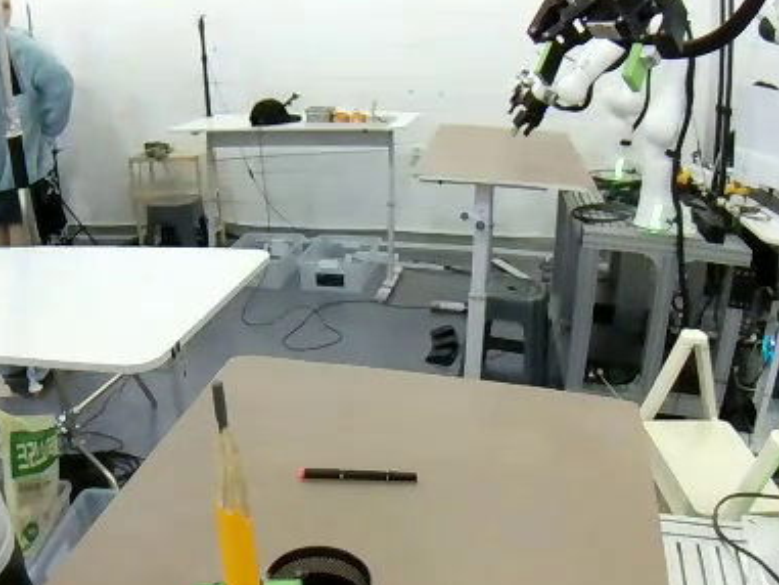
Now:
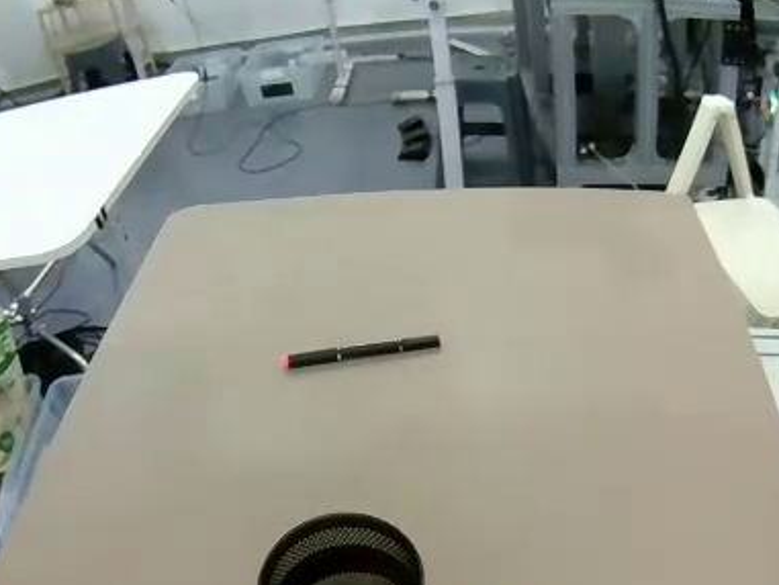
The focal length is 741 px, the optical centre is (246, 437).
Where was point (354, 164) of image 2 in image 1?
[386, 359]
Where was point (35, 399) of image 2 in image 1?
[64, 502]
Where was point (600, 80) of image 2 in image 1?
[620, 312]
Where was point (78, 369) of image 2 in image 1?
[108, 484]
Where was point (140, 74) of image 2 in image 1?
[210, 240]
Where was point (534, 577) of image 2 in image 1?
out of view
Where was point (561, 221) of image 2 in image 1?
[529, 411]
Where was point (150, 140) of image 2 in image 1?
[222, 298]
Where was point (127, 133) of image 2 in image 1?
[205, 289]
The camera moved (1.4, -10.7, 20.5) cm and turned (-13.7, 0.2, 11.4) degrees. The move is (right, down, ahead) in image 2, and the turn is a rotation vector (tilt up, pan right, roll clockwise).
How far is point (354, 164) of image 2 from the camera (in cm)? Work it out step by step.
Same point in image 1: (386, 359)
Lens distortion: too large to triangulate
Depth ≈ 281.3 cm
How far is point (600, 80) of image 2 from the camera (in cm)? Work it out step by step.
Same point in image 1: (620, 312)
Lens distortion: too large to triangulate
Depth ≈ 234.1 cm
